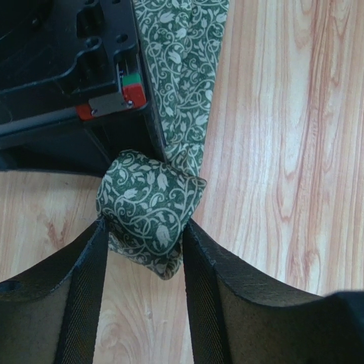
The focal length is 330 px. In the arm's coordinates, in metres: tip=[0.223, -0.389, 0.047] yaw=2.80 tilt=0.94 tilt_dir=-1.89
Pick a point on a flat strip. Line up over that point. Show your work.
Flat strip: at (183, 61)
Where the gripper would land: (145, 227)
Error right in the image ≈ 0.019 m
Error up in the image ≈ 0.092 m
Image right, in the arm's axes = (cos(yaw), sin(yaw)) = (cos(2.80), sin(2.80)) = (-0.942, 0.335)
Image up, in the arm's axes = (-sin(yaw), cos(yaw)) = (-0.335, -0.942)
Move = error right × image right + error up × image up = 0.019 × (-0.942, 0.335) + 0.092 × (-0.335, -0.942) = (-0.049, -0.080) m
Target = tip + move = (0.223, -0.389) + (-0.049, -0.080) = (0.174, -0.469) m
Length of the move = √((-0.049)² + (-0.080)²) = 0.094 m
Lined up before moving (within 0.02 m)? 0.094 ≥ 0.02, so no
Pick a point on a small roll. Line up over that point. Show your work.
Small roll: at (149, 201)
Where the gripper would land: (145, 227)
Error right in the image ≈ 0.002 m
Error up in the image ≈ 0.011 m
Image right, in the arm's axes = (cos(yaw), sin(yaw)) = (cos(2.80), sin(2.80)) = (-0.942, 0.335)
Image up, in the arm's axes = (-sin(yaw), cos(yaw)) = (-0.335, -0.942)
Move = error right × image right + error up × image up = 0.002 × (-0.942, 0.335) + 0.011 × (-0.335, -0.942) = (-0.006, -0.010) m
Target = tip + move = (0.223, -0.389) + (-0.006, -0.010) = (0.217, -0.399) m
Length of the move = √((-0.006)² + (-0.010)²) = 0.012 m
Lined up before moving (within 0.02 m)? 0.012 < 0.02, so yes
